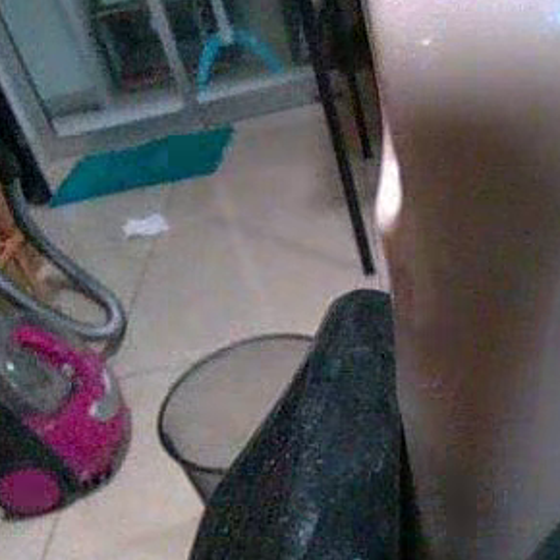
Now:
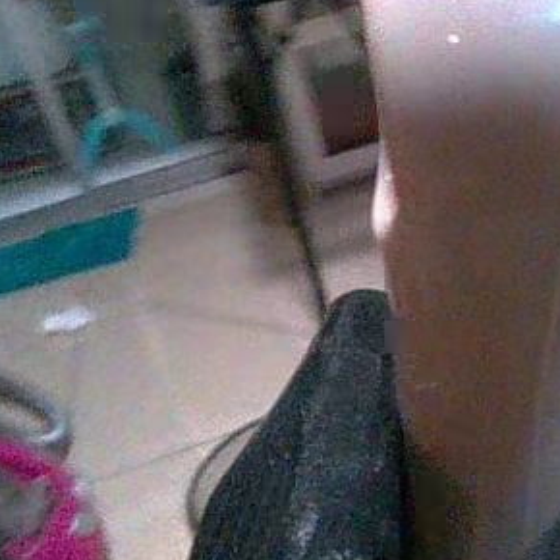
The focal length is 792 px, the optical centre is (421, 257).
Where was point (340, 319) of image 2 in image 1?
on the gripper
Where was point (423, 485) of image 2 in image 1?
on the gripper
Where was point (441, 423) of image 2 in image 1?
on the gripper
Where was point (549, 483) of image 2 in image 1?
on the gripper
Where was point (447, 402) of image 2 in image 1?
on the gripper
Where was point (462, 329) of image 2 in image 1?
on the gripper
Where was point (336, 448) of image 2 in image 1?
on the gripper
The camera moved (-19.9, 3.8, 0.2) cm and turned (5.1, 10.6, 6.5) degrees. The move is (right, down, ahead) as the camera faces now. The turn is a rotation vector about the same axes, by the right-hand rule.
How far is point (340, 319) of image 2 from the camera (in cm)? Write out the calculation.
In image 1: it moves with the camera, so can't triangulate
Depth by eye ≈ 7.4 cm
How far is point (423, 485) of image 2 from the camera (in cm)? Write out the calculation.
In image 1: it moves with the camera, so can't triangulate
Depth by eye ≈ 6.7 cm
